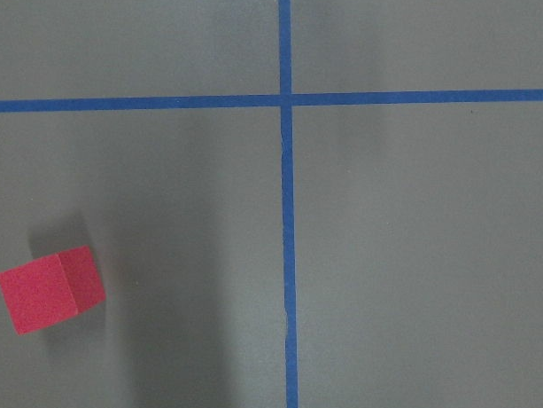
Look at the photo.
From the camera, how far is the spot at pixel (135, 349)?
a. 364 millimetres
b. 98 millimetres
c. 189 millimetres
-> a. 364 millimetres
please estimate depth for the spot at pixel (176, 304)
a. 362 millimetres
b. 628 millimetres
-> a. 362 millimetres
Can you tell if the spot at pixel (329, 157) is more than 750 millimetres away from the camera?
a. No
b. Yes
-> a. No
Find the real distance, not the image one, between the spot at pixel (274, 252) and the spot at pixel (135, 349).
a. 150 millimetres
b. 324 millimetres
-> a. 150 millimetres
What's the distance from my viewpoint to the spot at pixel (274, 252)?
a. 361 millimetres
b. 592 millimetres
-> a. 361 millimetres
